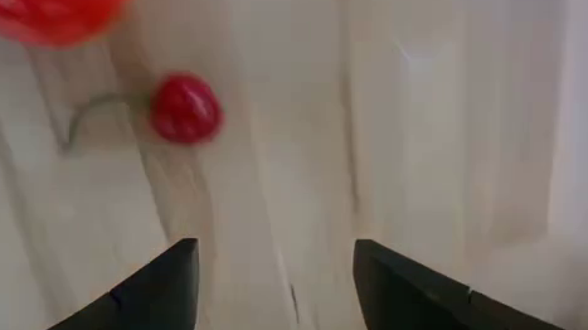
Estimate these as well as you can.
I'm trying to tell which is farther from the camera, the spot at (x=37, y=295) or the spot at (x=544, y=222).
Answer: spot at (x=544, y=222)
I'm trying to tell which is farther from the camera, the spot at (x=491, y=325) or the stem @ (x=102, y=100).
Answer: stem @ (x=102, y=100)
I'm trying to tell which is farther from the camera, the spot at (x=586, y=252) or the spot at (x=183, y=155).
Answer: spot at (x=586, y=252)
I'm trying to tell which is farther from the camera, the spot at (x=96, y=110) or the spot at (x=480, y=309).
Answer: spot at (x=96, y=110)
